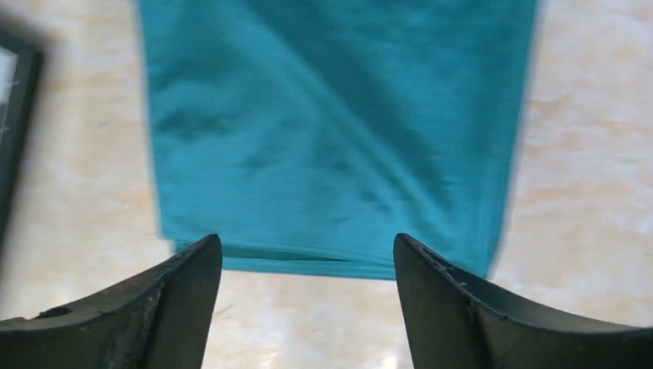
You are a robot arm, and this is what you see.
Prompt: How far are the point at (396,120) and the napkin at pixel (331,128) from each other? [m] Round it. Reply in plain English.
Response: They're about 0.04 m apart.

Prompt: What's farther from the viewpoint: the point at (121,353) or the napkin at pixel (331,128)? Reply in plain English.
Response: My answer is the napkin at pixel (331,128).

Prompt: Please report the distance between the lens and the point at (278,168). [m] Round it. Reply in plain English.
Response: 0.26 m.

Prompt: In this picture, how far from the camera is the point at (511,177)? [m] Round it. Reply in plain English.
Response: It's about 0.24 m away.

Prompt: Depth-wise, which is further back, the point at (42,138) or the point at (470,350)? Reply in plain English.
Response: The point at (42,138) is more distant.

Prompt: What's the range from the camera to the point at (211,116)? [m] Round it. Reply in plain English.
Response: Depth: 0.25 m.

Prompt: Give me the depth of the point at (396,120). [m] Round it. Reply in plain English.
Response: Looks like 0.24 m.

